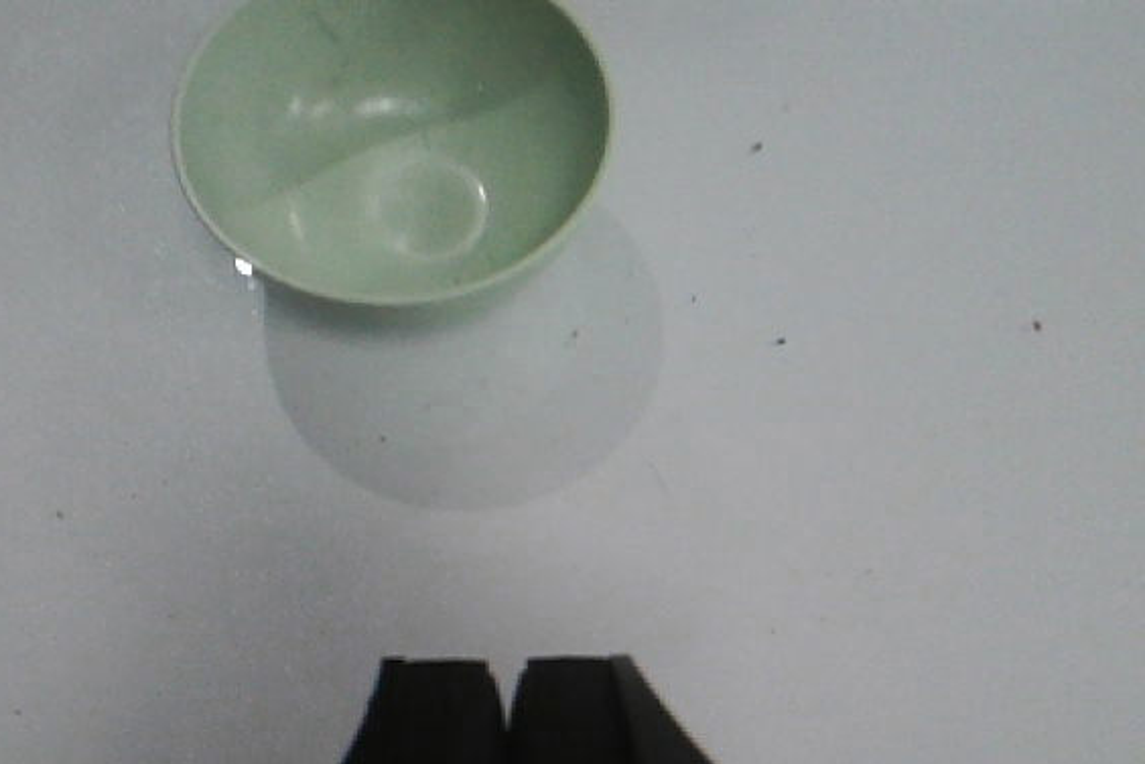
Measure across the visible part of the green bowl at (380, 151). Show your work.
Actual size: about 13.6 cm
Opposite edges: (175, 152), (605, 152)
Size in the image = 605 - 175 = 430 px
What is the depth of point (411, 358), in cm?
34.4
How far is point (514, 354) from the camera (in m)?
0.345
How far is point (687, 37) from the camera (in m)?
0.394
